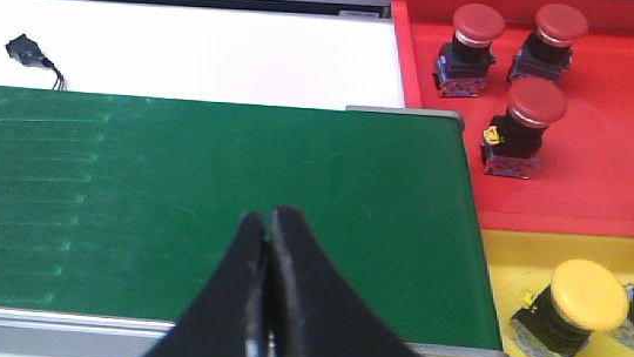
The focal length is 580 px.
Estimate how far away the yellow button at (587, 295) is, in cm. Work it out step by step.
True span ≈ 3.8 cm
Endpoints: (552, 295), (626, 295)
Span in pixels = 626 - 552 = 74 px
Depth = focal length × true span / span in pixels = 580 × 3.8 / 74 = 29.8 cm
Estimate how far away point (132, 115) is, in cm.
37.9
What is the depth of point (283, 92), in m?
0.490
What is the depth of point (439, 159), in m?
0.365
